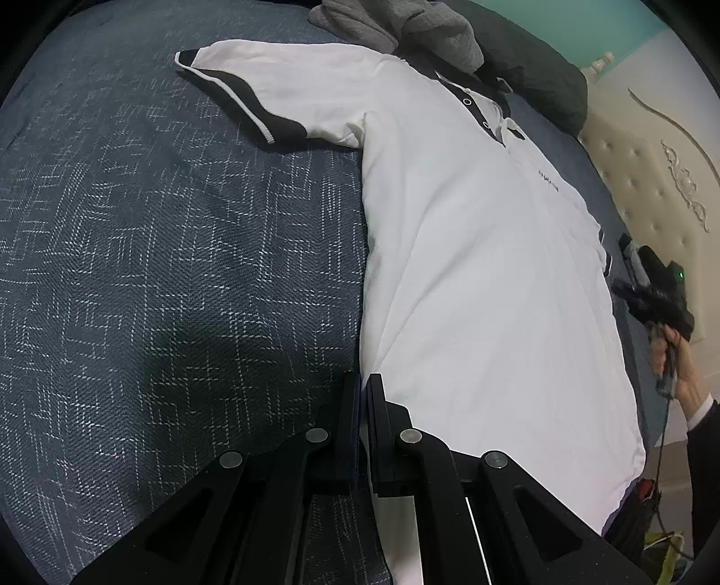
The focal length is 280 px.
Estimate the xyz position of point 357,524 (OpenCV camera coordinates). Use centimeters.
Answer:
(-0.2, 10.1, 9.8)

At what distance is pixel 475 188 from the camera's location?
208mm

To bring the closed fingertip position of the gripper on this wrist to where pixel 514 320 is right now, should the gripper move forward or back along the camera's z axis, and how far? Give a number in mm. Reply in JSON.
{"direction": "forward", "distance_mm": 45}

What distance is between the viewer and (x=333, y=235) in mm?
145

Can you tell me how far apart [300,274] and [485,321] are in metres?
0.114

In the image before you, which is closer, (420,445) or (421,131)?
(420,445)

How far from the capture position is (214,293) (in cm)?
10.4

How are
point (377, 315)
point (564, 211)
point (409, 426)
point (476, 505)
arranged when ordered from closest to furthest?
point (476, 505) < point (409, 426) < point (377, 315) < point (564, 211)

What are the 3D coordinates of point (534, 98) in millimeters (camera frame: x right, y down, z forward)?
(680, -808, 702)

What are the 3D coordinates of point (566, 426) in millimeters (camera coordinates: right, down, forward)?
(178, 106, 174)

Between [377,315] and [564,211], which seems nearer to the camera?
[377,315]

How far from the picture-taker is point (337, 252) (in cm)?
14.3

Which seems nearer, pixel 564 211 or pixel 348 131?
pixel 348 131

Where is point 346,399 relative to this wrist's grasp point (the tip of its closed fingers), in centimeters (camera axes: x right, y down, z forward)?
(-0.5, 0.3, -2.6)

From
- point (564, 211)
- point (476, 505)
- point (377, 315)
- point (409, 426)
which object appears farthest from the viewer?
point (564, 211)

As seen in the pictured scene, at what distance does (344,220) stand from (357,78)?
6.73 inches

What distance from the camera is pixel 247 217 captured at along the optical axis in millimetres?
121

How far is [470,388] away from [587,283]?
11.80 inches

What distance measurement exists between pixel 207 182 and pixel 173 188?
0.018 metres

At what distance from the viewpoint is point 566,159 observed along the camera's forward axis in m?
0.590

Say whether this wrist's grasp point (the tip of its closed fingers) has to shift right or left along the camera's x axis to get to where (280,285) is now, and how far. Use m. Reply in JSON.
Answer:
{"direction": "left", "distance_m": 0.036}

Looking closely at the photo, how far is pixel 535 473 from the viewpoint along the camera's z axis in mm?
147

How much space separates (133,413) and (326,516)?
0.300 feet

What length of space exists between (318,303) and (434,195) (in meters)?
0.111

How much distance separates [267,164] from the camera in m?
0.133

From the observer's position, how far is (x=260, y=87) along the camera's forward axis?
0.417ft

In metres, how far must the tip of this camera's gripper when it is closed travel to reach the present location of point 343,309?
0.034
